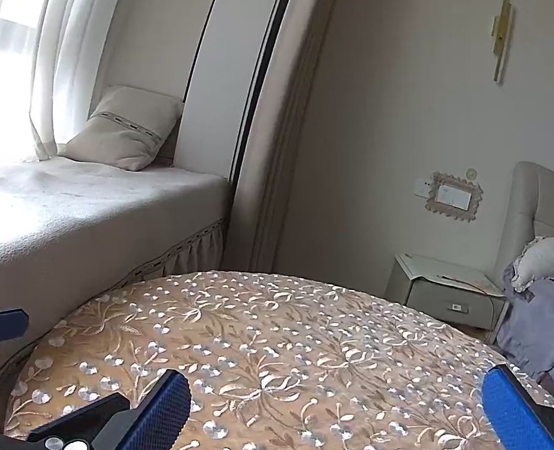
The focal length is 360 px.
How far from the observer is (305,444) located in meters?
0.309

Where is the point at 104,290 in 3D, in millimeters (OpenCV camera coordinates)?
(-291, 98, 553)

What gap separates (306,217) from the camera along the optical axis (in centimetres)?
169.1

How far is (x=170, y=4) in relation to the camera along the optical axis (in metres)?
1.259

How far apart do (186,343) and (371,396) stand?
0.249m

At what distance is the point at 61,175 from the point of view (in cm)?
85.3

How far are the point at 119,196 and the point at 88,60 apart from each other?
0.934 metres

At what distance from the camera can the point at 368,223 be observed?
166.8cm

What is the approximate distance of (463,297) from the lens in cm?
130.8

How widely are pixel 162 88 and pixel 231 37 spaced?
1.089 feet

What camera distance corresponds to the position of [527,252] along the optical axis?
4.308 feet

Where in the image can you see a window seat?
[60,222]

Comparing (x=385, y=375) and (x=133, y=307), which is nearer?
(x=385, y=375)

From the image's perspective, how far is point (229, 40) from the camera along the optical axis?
47.98 inches

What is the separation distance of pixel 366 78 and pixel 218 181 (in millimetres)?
861

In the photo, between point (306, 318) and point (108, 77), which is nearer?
point (306, 318)

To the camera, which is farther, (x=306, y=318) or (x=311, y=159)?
(x=311, y=159)

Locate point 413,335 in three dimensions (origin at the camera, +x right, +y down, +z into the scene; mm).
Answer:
(240, 194, 593)
